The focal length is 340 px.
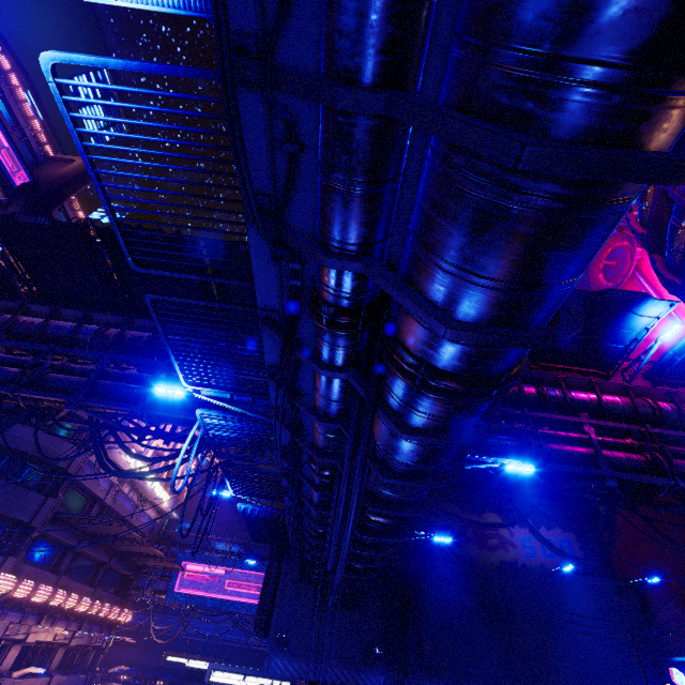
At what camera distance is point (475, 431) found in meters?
4.64

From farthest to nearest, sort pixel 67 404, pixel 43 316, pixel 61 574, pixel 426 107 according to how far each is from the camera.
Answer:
1. pixel 61 574
2. pixel 43 316
3. pixel 67 404
4. pixel 426 107

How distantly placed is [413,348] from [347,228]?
4.94ft

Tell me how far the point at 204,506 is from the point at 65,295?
226 feet

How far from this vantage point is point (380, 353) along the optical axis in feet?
15.4

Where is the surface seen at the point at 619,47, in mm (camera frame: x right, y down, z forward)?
(1443, -1538, 1786)

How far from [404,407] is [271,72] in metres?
3.83

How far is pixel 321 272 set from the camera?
4238 mm

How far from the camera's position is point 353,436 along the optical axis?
17.8 feet

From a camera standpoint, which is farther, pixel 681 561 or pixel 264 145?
pixel 681 561

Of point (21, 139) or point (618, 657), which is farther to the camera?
point (21, 139)

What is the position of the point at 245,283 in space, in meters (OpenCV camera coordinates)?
(-1.64, -1.01, 5.81)

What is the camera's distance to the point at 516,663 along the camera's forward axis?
18.3m

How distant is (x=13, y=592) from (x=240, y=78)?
85.9 ft

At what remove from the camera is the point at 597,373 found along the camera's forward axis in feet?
50.5

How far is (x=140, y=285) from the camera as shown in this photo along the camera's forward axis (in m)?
15.1

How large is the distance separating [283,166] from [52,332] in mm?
16739

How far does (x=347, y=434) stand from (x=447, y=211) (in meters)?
4.40

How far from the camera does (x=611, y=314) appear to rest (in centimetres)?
1345

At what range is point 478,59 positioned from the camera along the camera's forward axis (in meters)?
2.18

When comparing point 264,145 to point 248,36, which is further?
point 264,145

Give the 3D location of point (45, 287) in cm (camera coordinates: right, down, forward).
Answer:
(-1367, -254, 1577)

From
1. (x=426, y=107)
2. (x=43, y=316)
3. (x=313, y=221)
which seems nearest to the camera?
(x=426, y=107)
